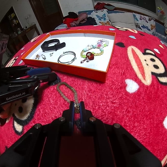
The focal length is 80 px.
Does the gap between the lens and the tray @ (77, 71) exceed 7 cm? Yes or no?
Yes.
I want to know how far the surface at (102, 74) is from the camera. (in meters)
0.128 m.
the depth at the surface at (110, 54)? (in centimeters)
18.7 cm.
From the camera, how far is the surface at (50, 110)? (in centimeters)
12.7 cm.
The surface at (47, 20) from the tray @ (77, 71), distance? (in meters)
2.601 m.
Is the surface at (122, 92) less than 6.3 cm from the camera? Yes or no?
No.
